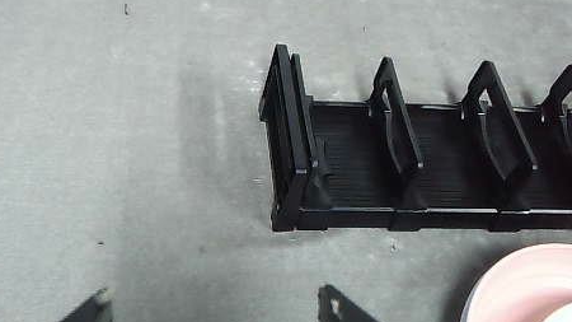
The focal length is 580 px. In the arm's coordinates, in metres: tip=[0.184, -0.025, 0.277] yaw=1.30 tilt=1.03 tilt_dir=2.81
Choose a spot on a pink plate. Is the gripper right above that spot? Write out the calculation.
Pink plate: at (535, 280)
Spot straight below the gripper: below the image
Gap right in the image ≈ 0.244 m
Gap up in the image ≈ 0.137 m
Image right, in the arm's axes = (cos(yaw), sin(yaw)) = (cos(1.30), sin(1.30)) = (0.267, 0.964)
Image up, in the arm's axes = (-sin(yaw), cos(yaw)) = (-0.964, 0.267)
Move = gap right × image right + gap up × image up = 0.244 × (0.267, 0.964) + 0.137 × (-0.964, 0.267) = (-0.067, 0.272) m
New position = tip + move = (0.184, -0.025) + (-0.067, 0.272) = (0.117, 0.247) m
Distance to move = √((-0.067)² + 0.272²) = 0.280 m
Lined up (within 0.02 m)? 0.280 ≥ 0.02, so no
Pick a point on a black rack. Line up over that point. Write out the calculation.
Black rack: at (383, 161)
Spot straight below the gripper: below the image
Gap right in the image ≈ 0.154 m
Gap up in the image ≈ 0.240 m
Image right, in the arm's axes = (cos(yaw), sin(yaw)) = (cos(1.30), sin(1.30)) = (0.267, 0.964)
Image up, in the arm's axes = (-sin(yaw), cos(yaw)) = (-0.964, 0.267)
Move = gap right × image right + gap up × image up = 0.154 × (0.267, 0.964) + 0.240 × (-0.964, 0.267) = (-0.190, 0.213) m
New position = tip + move = (0.184, -0.025) + (-0.190, 0.213) = (-0.006, 0.188) m
Distance to move = √((-0.190)² + 0.213²) = 0.285 m
Lined up already (within 0.02 m)? 0.285 ≥ 0.02, so no
